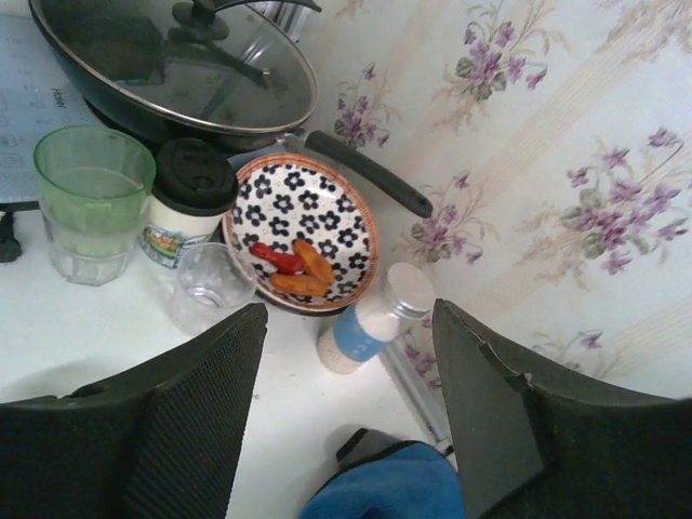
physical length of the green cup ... 14.9 centimetres
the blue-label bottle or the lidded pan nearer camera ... The blue-label bottle
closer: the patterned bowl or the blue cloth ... The blue cloth
